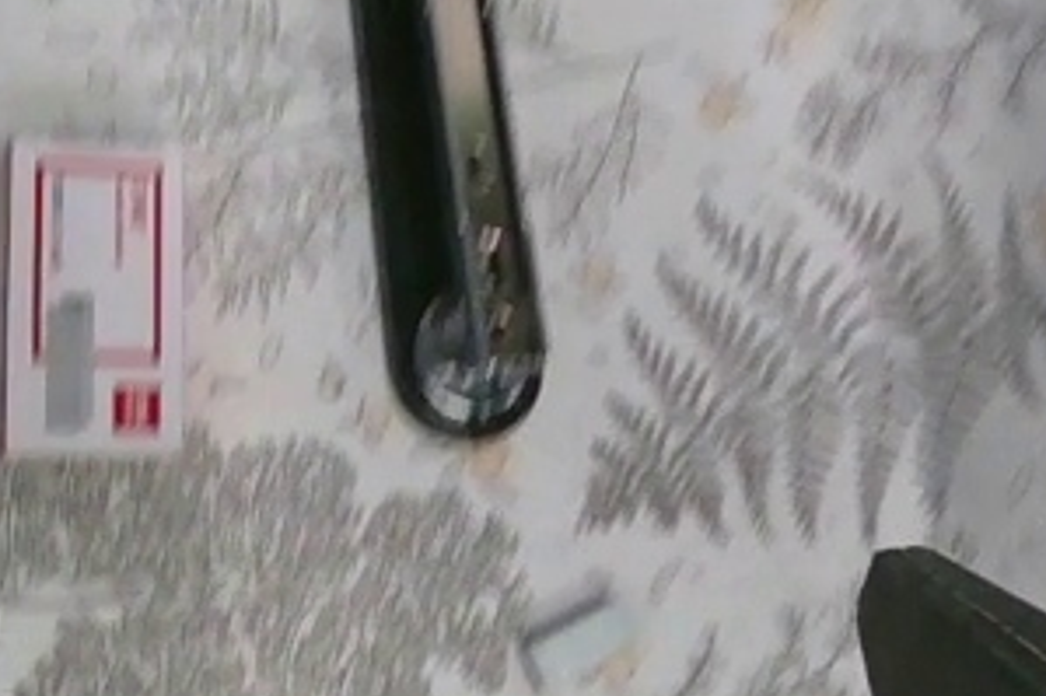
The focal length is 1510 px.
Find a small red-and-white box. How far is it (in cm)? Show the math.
Position in the image: (92, 215)
Opposite edges: (94, 145), (94, 452)
Size in pixels = 452 − 145 = 307 px
True size ≈ 6.6 cm
Distance from the camera = focal length × true size / size in pixels = 1510 × 6.6 / 307 = 32.5 cm
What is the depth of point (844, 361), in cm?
39.5
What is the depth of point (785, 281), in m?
0.392
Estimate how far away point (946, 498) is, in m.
0.400
